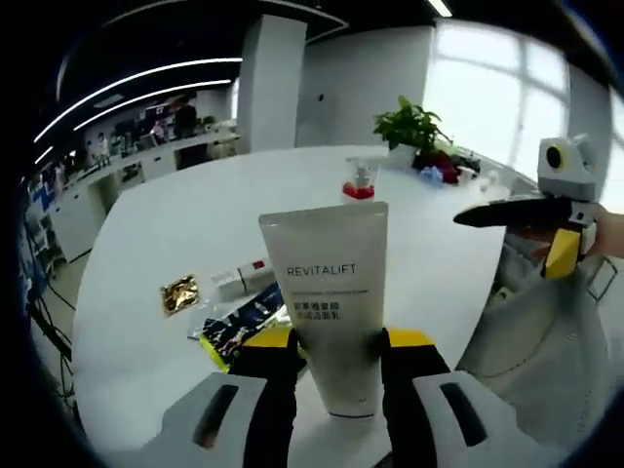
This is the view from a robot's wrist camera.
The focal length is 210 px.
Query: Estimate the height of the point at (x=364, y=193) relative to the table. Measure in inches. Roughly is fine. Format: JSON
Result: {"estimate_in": 5}
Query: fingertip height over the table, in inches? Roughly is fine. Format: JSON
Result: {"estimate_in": 4}
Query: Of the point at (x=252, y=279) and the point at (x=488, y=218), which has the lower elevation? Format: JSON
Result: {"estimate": "point at (x=252, y=279)"}
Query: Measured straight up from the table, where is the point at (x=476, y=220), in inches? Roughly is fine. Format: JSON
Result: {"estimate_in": 6}
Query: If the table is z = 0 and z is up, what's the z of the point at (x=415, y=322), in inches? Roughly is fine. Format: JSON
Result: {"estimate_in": 0}
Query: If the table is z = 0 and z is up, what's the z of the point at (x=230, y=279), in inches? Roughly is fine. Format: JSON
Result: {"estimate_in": 1}
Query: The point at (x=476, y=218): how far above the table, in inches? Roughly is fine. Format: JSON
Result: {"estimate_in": 6}
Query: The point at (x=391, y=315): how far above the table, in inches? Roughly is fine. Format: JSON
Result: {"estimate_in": 0}
